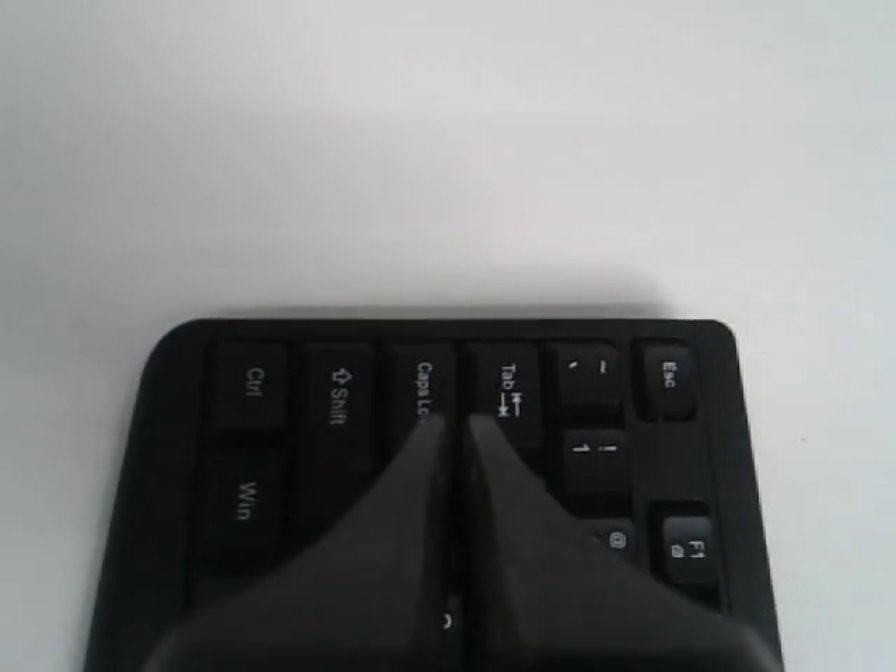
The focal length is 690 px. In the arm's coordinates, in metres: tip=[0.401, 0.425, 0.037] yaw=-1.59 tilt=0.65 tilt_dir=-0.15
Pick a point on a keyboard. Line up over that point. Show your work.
Keyboard: at (269, 423)
Where the gripper would land: (429, 503)
Offset right in the picture ≈ -0.037 m
Offset up in the picture ≈ 0.016 m
Picture right, in the arm's axes = (cos(yaw), sin(yaw)) = (cos(-1.59), sin(-1.59)) = (-0.019, -1.000)
Picture up, in the arm's axes = (-sin(yaw), cos(yaw)) = (1.000, -0.019)
Move = offset right × picture right + offset up × picture up = -0.037 × (-0.019, -1.000) + 0.016 × (1.000, -0.019) = (0.017, 0.037) m
Target = tip + move = (0.401, 0.425) + (0.017, 0.037) = (0.418, 0.462) m
Length of the move = √(0.017² + 0.037²) = 0.041 m
Lined up before moving (within 0.02 m)? 0.041 ≥ 0.02, so no
